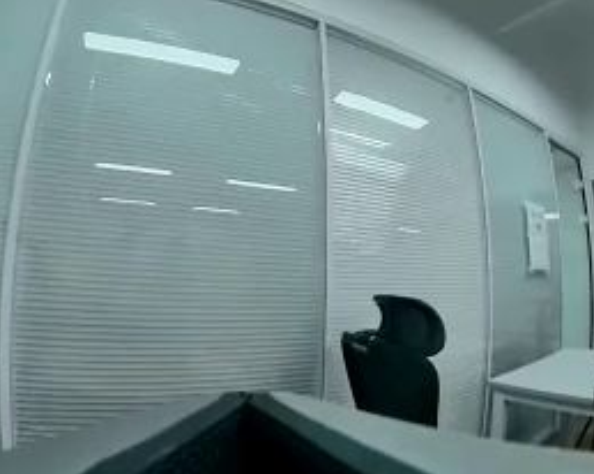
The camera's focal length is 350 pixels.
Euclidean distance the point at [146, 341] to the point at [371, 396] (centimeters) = 72.7
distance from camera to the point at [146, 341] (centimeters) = 96.8
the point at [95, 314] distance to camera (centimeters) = 90.4
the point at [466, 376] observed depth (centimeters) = 165.2
